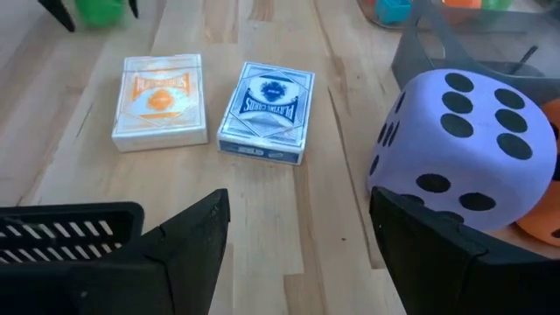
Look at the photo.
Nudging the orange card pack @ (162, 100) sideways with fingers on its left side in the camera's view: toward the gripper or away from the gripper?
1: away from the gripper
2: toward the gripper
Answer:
2: toward the gripper
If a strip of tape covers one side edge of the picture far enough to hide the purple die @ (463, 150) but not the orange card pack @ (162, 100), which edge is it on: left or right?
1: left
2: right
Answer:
2: right
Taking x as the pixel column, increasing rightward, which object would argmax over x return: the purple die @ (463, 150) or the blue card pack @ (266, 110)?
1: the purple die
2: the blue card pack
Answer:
1: the purple die
